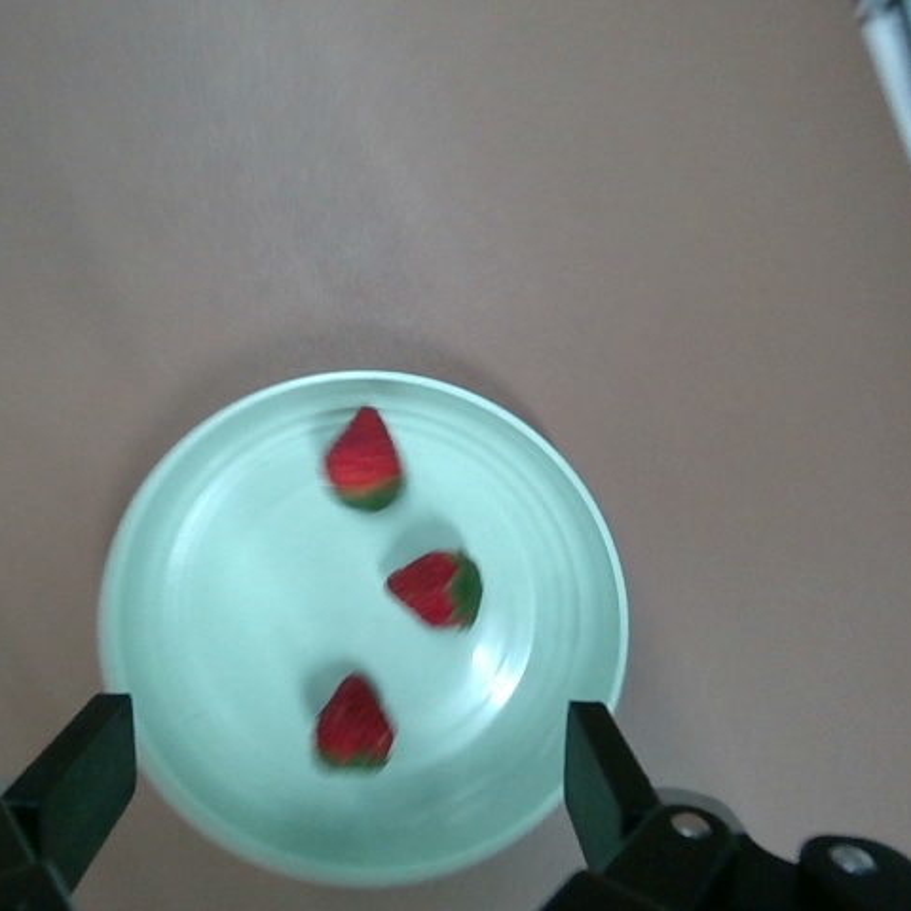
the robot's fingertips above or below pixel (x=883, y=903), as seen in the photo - above
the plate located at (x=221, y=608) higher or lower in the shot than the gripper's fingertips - higher
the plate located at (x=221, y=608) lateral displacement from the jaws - left: 6.2 centimeters
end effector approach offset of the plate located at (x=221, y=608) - 13.7 centimeters
